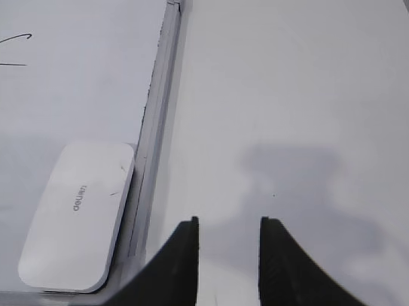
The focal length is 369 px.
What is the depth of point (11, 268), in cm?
29.4
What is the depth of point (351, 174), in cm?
38.1
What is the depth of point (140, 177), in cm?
35.2
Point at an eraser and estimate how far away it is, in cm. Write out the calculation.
Location: (77, 215)
Opposite edges: (38, 205), (119, 225)
Size in pixels = √((119 - 38)² + (225 - 205)²) = 83 px
True size ≈ 6.5 cm
Distance from the camera = focal length × true size / size in pixels = 369 × 6.5 / 83 = 28.9 cm
